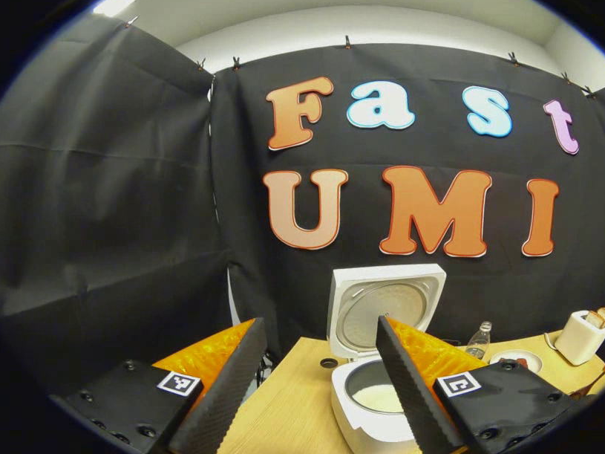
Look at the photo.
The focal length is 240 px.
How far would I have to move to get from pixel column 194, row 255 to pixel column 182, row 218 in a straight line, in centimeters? 15.6
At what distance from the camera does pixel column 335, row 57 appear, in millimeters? 725
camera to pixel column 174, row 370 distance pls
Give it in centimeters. 8.0
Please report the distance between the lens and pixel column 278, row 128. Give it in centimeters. 82.5
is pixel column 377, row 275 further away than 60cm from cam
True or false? false
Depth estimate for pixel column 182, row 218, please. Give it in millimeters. 749
